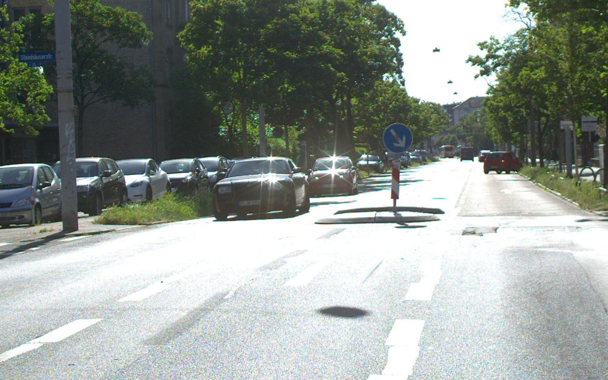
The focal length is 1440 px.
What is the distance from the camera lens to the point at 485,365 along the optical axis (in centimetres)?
1021

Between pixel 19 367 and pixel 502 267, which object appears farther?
pixel 502 267

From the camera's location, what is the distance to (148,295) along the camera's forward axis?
48.7ft

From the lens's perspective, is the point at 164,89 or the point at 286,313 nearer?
the point at 286,313

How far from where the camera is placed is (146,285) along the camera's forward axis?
630 inches

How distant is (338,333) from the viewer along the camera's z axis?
11.8m

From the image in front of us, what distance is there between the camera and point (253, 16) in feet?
160

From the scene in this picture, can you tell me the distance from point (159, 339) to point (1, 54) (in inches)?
2039

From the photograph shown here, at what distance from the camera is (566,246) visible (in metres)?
20.6

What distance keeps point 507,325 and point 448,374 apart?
2.73 metres

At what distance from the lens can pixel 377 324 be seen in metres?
12.4

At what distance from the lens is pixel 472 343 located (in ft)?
36.9

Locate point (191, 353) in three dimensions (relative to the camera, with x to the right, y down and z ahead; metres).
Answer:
(-0.84, 1.21, 10.76)

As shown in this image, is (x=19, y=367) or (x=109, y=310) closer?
(x=19, y=367)

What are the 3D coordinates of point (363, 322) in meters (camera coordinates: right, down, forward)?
(0.52, 1.15, 12.66)

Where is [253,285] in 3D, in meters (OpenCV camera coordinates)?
(-0.54, 1.01, 15.55)

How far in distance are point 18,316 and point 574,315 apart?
5.14 metres

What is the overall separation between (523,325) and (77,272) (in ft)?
24.5

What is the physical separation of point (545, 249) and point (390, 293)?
241 inches

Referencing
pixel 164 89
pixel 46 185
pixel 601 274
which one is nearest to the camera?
pixel 601 274

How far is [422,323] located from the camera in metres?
12.4

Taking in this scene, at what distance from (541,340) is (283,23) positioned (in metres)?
41.3

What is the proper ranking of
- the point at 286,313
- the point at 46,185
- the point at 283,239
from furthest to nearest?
the point at 46,185
the point at 283,239
the point at 286,313
